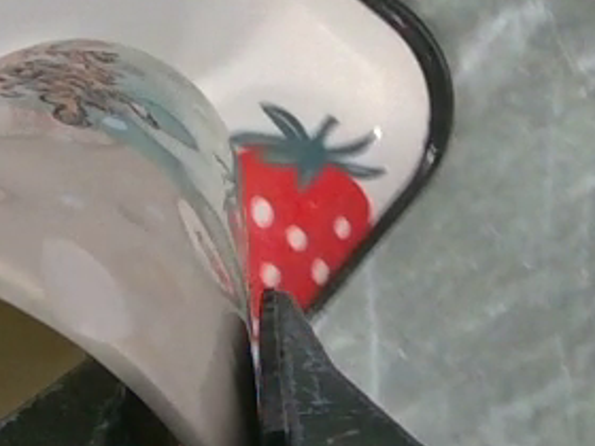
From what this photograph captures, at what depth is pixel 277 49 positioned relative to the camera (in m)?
0.323

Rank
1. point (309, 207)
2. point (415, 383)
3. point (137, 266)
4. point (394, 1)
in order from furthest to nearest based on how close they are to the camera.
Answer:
point (415, 383) > point (309, 207) > point (394, 1) > point (137, 266)

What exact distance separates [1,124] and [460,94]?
0.760ft

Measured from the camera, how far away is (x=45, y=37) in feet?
1.036

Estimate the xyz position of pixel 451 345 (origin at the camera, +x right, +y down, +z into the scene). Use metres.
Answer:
(0.059, 0.047, 0.357)

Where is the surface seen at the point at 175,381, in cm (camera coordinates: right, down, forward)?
(-1.3, 1.7, 9.9)

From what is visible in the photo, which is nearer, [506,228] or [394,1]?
[394,1]

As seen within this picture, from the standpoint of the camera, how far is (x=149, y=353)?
9.9 cm

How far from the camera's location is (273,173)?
33.2 centimetres

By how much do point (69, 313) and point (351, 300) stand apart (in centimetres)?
26.1

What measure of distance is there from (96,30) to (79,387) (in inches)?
9.42

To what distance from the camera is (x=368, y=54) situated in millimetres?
322

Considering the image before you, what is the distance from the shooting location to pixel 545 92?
341mm

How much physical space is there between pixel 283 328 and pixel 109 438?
0.039 m

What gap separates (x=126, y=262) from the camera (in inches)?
4.29

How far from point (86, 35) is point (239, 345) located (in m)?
0.221

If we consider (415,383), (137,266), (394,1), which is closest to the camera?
(137,266)

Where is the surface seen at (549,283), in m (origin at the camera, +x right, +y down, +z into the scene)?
(0.096, 0.023, 0.355)

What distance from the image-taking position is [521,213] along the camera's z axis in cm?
34.9

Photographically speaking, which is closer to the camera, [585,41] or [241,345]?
[241,345]

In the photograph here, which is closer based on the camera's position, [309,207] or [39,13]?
[39,13]

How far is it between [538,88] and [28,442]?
28.9 centimetres

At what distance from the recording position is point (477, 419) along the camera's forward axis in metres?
0.364
